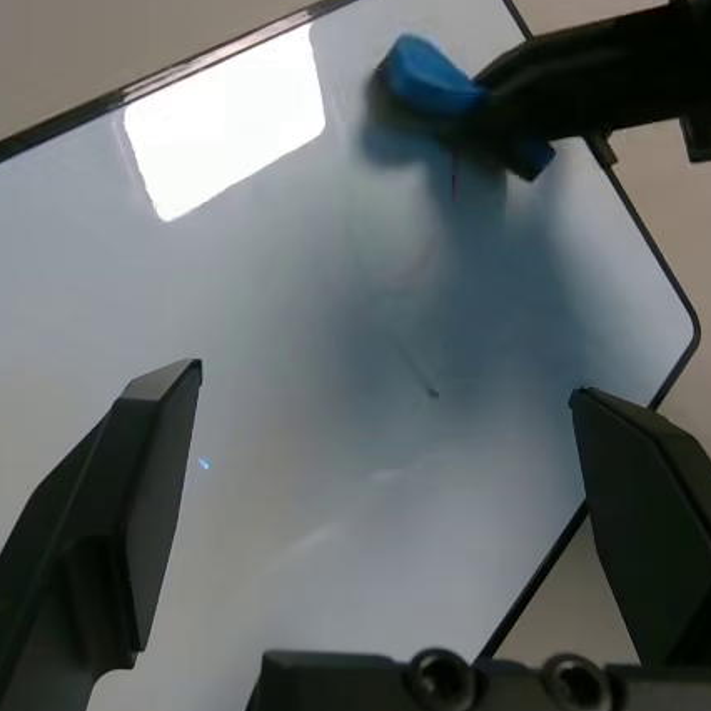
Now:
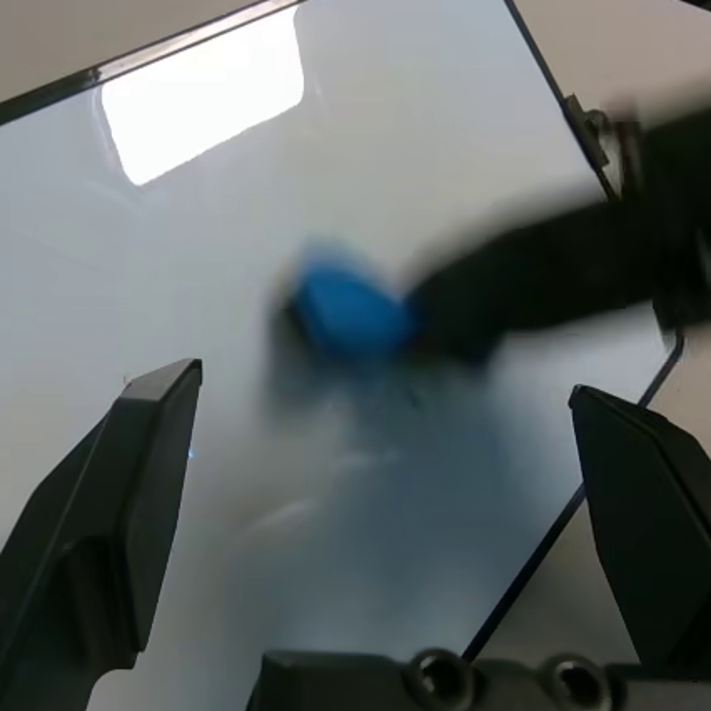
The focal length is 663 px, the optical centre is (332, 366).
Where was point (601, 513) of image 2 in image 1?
on the gripper
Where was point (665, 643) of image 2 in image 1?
on the gripper
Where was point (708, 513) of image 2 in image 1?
on the gripper
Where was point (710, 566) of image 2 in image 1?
on the gripper
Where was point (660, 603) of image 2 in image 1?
on the gripper
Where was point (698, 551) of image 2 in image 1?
on the gripper
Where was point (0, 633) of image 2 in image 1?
on the gripper
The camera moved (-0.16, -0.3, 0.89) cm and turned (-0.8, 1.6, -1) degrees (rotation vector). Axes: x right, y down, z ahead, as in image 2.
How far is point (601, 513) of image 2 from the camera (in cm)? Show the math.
In image 1: it moves with the camera, so can't triangulate
Depth by eye ≈ 10.7 cm
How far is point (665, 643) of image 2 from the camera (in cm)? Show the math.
In image 1: it moves with the camera, so can't triangulate
Depth by eye ≈ 8.7 cm
